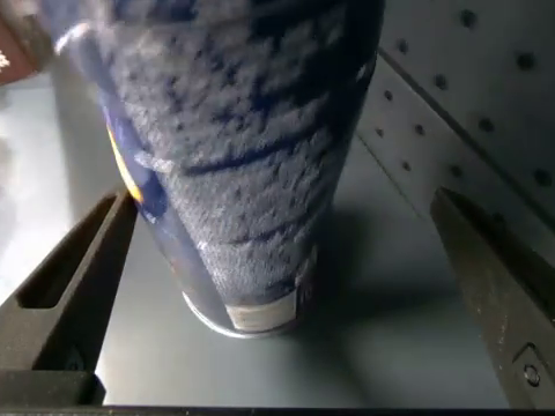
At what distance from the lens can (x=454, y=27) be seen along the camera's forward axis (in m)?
0.132

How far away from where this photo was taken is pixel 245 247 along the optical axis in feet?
0.332

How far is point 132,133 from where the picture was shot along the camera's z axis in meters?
0.070

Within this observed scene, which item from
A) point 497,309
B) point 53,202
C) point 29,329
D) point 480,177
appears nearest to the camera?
point 29,329

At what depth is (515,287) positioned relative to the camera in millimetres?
83

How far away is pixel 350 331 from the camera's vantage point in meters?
0.170

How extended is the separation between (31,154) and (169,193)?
20.6cm

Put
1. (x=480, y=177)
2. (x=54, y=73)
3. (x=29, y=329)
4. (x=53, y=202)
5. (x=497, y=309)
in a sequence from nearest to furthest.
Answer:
(x=29, y=329)
(x=497, y=309)
(x=480, y=177)
(x=53, y=202)
(x=54, y=73)

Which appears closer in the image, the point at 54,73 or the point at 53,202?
the point at 53,202

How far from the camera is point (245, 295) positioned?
12.6 centimetres

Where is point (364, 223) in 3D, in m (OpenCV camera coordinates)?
(0.045, 0.008, 0.196)

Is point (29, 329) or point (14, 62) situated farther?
point (14, 62)

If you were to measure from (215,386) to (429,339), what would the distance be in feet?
0.312

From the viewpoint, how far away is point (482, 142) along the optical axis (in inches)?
5.46

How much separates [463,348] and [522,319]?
0.095 m

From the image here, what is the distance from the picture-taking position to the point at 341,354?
6.52 inches

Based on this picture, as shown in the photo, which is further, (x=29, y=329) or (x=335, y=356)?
(x=335, y=356)

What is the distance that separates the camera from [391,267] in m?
0.183

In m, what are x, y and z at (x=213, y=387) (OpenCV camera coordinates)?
(-0.028, 0.078, 0.162)

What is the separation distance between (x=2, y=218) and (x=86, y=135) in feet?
0.230

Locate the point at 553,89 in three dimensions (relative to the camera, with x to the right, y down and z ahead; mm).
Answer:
(77, -33, 108)

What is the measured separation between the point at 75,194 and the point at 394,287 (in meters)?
0.183

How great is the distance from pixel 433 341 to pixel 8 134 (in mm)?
283
